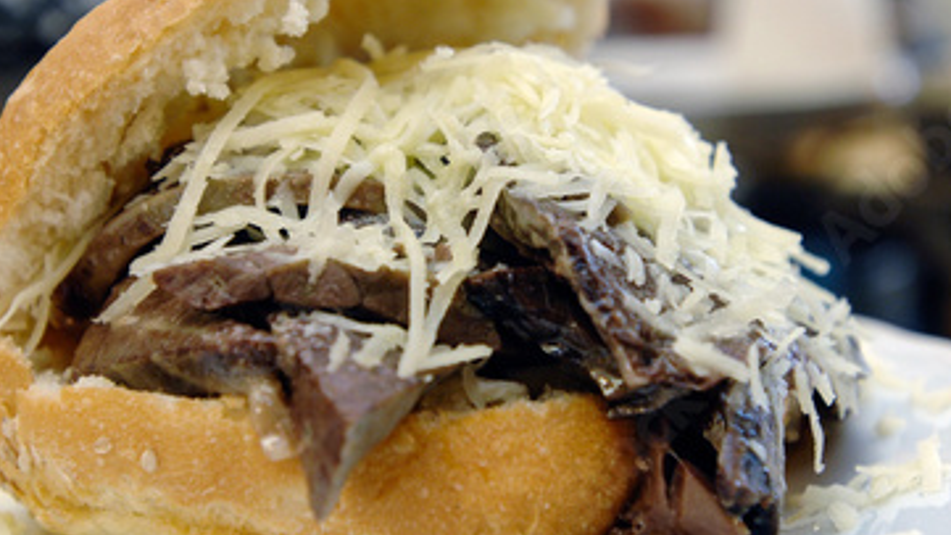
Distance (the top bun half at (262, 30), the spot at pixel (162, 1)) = 1.7cm
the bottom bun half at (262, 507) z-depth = 26.2cm
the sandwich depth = 26.1cm
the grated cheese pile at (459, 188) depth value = 27.4cm
